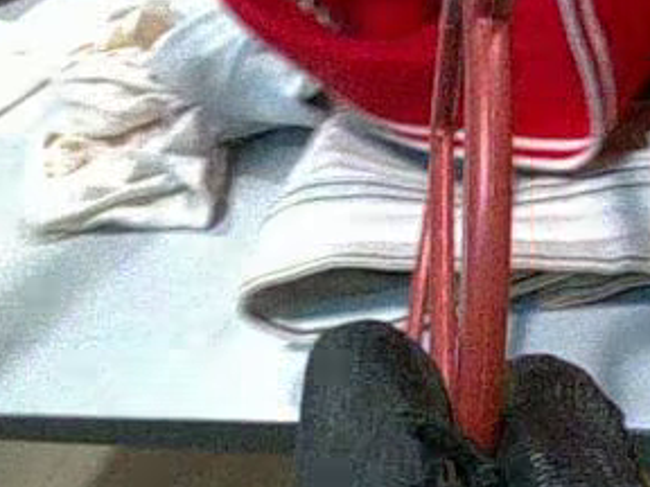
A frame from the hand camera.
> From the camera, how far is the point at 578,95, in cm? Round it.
About 22 centimeters.
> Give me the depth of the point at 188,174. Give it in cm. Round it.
About 39 centimeters.
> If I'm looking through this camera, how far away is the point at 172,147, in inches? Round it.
About 16 inches.
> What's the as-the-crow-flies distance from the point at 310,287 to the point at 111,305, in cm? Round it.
About 14 centimeters.
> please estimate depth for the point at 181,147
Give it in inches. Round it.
About 16 inches.
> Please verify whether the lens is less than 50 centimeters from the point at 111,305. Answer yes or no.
Yes.
